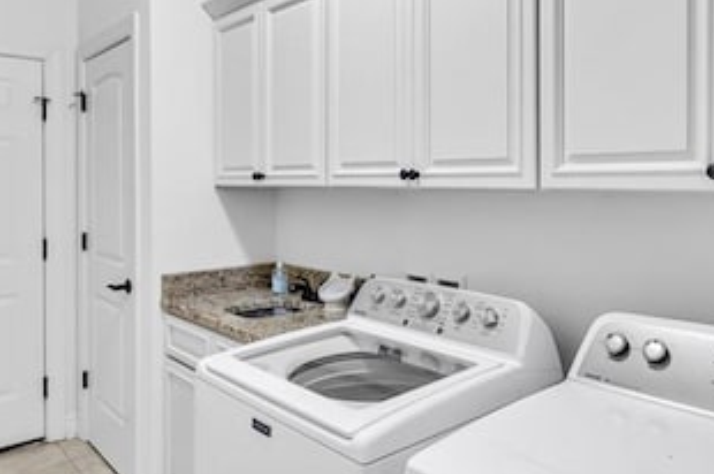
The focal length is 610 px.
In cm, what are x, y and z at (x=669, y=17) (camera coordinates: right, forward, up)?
(64, 117, 45)

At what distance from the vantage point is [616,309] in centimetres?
166

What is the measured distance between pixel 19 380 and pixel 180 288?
1.34 meters

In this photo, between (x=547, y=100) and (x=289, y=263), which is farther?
(x=289, y=263)

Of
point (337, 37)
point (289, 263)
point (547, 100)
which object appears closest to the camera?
point (547, 100)

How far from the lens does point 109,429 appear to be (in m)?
3.23

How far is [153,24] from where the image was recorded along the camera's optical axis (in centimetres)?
265

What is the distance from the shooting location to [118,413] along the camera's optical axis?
3109mm

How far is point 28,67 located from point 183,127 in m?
1.23

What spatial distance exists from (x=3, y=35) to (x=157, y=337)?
1.86m

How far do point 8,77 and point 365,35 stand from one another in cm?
231

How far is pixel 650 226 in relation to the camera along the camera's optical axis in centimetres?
157

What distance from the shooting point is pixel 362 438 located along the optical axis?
4.01ft

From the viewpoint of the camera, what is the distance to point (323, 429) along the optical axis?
50.8 inches

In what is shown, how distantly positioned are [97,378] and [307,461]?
238cm

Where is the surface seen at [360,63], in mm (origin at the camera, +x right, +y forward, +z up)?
(19, 1978, 576)

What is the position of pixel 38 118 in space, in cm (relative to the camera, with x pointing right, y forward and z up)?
(-171, 340, 66)

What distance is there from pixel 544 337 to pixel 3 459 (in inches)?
117

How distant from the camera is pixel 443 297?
189cm

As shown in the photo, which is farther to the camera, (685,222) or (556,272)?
(556,272)

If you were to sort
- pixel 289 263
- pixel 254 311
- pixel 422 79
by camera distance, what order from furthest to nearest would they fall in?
pixel 289 263
pixel 254 311
pixel 422 79

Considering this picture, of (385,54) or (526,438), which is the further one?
(385,54)

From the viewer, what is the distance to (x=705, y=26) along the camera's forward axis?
1.12m
